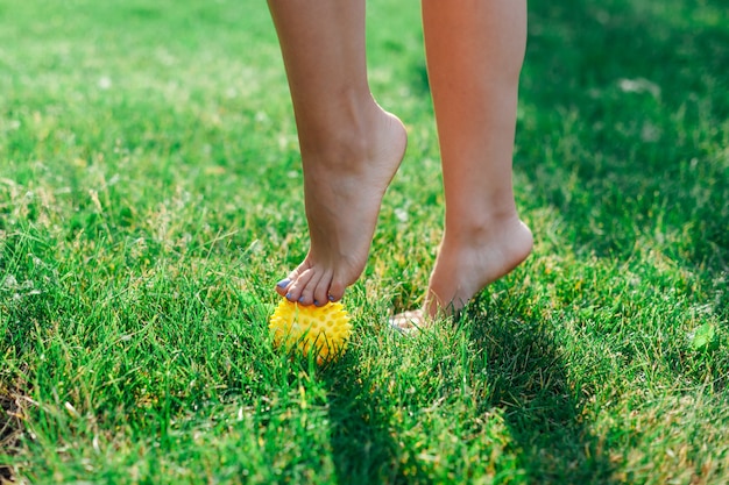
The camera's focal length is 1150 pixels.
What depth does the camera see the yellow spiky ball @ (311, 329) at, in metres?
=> 1.140 m or so.
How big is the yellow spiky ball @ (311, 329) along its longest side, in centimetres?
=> Somewhere around 8.0 cm.
